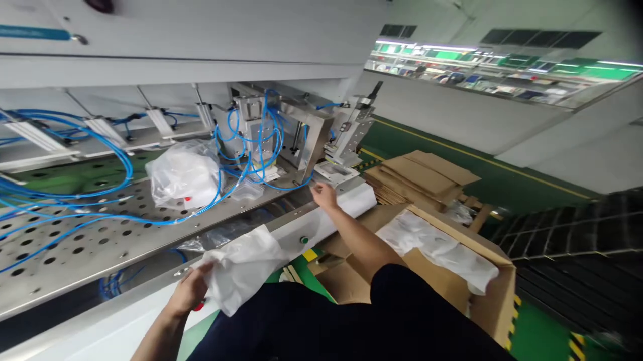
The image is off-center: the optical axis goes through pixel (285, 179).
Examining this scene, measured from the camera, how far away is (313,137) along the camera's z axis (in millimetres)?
433

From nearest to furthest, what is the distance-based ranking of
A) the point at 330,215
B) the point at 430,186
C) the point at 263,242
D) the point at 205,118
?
1. the point at 263,242
2. the point at 330,215
3. the point at 205,118
4. the point at 430,186

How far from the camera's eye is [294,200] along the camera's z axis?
1109 millimetres

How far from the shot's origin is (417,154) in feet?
6.96

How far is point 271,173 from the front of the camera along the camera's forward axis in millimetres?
664

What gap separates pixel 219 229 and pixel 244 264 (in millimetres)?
510

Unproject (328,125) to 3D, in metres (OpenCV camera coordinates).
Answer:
(0.110, -0.185, 0.404)

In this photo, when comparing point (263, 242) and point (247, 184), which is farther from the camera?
point (247, 184)

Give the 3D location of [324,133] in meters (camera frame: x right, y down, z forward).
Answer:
(0.107, -0.168, 0.431)

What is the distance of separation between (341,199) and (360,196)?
93 millimetres

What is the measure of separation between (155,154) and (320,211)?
767 mm

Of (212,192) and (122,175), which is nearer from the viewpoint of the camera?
(212,192)

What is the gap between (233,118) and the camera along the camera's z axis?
19.01 inches

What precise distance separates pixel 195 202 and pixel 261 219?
0.46 meters

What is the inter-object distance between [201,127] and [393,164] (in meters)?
2.08

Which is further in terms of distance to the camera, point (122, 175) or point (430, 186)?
point (430, 186)

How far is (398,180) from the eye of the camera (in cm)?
176.2

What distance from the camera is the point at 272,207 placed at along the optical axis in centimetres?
100.8

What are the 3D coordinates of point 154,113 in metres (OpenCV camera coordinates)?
(-0.425, -0.282, 0.509)

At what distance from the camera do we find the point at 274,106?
0.52 meters

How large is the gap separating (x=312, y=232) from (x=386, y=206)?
46.9 centimetres

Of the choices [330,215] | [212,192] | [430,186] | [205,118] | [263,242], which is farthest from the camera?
[430,186]

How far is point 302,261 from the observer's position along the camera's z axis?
1.44 meters
